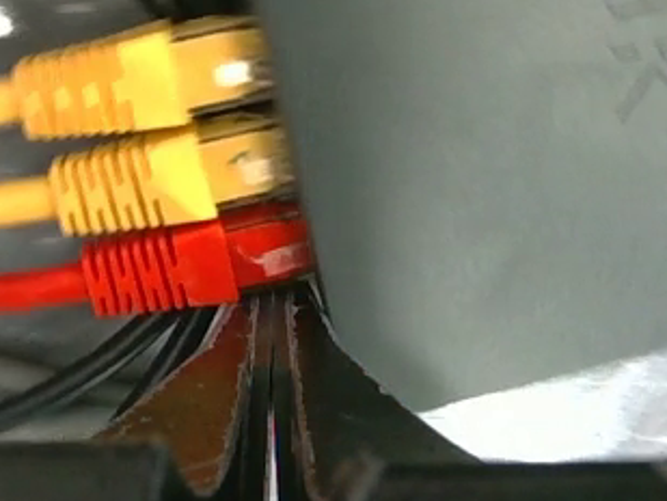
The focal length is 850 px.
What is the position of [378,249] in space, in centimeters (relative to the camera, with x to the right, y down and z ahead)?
(0.6, 0.0, 12.2)

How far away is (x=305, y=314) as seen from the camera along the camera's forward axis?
0.123 metres

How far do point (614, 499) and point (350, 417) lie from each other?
5.4cm

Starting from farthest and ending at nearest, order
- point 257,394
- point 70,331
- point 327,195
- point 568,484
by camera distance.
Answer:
point 70,331 → point 327,195 → point 257,394 → point 568,484

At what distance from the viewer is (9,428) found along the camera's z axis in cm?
14.7

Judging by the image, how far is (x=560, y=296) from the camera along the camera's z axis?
0.420 ft

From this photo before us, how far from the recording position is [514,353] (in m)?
0.131

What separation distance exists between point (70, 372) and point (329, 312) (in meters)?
0.049

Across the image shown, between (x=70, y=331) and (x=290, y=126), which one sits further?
(x=70, y=331)

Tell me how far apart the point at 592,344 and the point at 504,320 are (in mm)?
15

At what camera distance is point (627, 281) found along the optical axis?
12.8 centimetres

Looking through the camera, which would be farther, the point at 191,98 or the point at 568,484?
the point at 191,98

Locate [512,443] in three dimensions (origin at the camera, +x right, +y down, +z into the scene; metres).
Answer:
(0.038, 0.041, 0.186)

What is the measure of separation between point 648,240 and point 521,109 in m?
0.029

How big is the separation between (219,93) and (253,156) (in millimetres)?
10

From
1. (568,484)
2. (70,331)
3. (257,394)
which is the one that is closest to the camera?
(568,484)

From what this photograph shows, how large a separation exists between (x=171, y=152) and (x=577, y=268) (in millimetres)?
61

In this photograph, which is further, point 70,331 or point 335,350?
point 70,331

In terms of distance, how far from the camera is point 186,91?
0.113 meters

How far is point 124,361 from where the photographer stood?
14.3cm

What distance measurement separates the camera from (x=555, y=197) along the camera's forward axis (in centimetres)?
12.2

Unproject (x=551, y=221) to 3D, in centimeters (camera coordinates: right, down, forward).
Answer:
(3.1, -0.4, 12.3)

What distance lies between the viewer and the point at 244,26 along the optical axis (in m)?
0.114
